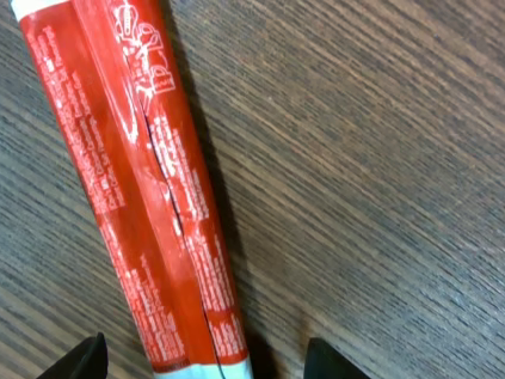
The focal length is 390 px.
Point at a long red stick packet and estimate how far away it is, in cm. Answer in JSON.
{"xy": [96, 40], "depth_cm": 7.7}
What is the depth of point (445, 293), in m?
0.090
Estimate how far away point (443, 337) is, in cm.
9.3
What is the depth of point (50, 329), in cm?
10.8
